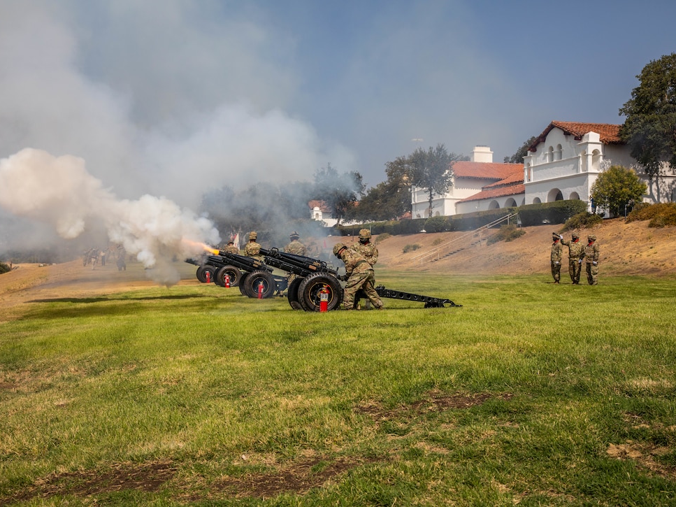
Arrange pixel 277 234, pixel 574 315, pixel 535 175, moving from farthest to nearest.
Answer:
1. pixel 535 175
2. pixel 277 234
3. pixel 574 315

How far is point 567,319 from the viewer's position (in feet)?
35.4

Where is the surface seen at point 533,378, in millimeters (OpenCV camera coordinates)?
(1992, 1274, 6671)

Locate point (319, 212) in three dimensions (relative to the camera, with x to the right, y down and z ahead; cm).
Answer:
(-149, -326, 5181)

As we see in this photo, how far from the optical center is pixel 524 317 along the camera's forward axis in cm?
1135

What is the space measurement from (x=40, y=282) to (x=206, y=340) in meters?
24.5

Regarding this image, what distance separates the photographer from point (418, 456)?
4.89 meters

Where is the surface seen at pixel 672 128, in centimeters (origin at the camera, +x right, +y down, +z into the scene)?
(2123, -795, 4166)

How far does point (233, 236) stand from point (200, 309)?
14257mm

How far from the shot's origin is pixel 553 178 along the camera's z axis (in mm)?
48714

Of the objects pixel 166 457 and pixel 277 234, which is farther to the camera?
pixel 277 234

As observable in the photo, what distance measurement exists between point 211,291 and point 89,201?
5.27 metres

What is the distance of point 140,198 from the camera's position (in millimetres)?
19787

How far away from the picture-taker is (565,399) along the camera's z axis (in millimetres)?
5910

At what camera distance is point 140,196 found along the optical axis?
70.0 ft

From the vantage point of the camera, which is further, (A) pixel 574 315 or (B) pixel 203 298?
(B) pixel 203 298

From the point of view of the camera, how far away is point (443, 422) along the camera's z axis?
5646mm

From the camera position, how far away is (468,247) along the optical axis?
45.1m

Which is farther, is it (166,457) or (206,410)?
(206,410)

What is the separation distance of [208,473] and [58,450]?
155 cm

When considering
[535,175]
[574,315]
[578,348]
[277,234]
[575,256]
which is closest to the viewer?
[578,348]

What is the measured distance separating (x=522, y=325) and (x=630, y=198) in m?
33.1

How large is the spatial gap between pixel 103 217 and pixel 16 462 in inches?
586
